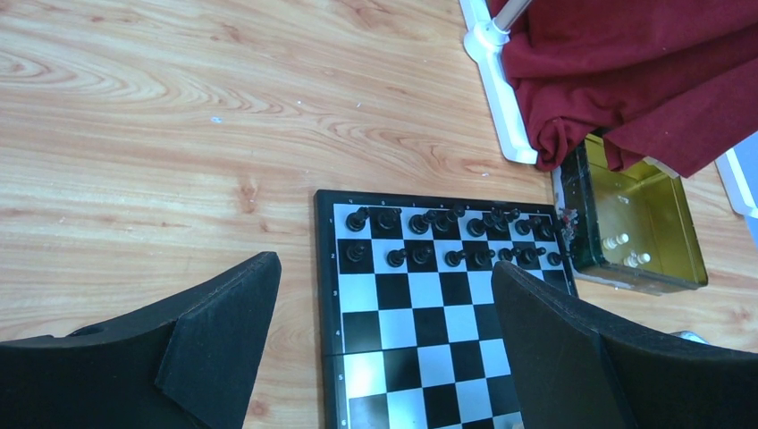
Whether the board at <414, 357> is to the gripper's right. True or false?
True.
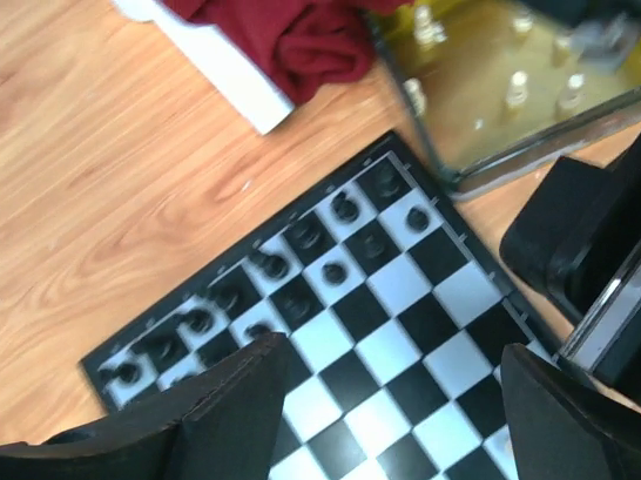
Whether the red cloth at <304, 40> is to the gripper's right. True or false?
False.
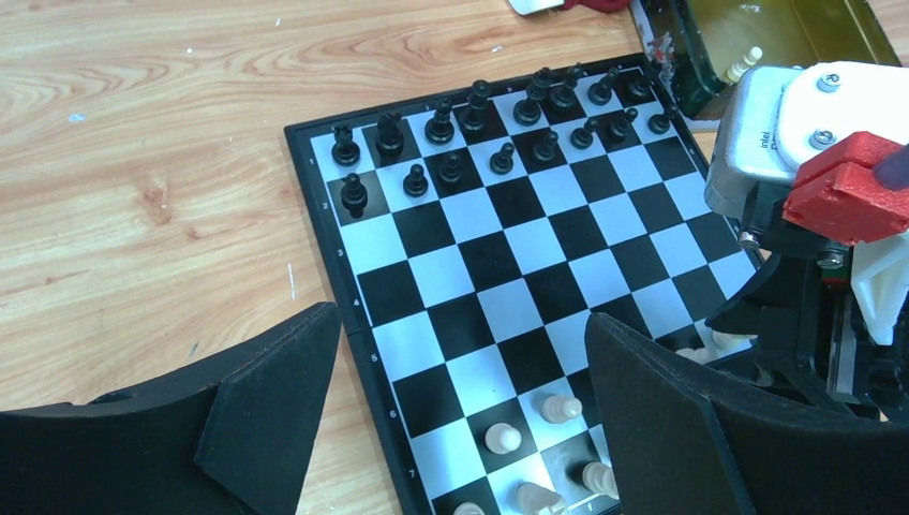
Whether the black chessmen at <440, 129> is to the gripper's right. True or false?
False.
